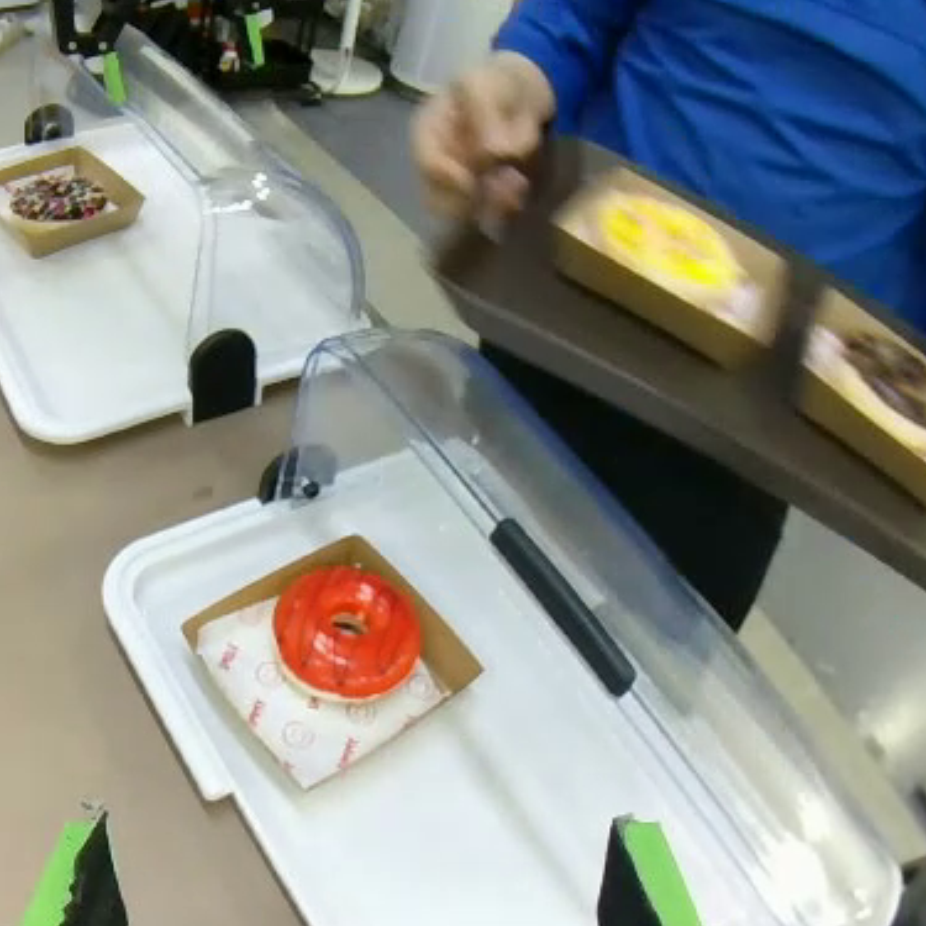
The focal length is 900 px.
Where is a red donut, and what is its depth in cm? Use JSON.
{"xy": [349, 638], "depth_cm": 53.9}
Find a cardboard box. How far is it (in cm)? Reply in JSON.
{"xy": [40, 240], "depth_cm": 74.5}
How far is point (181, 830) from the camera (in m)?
0.492
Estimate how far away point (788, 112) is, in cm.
50.9
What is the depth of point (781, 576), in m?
1.965
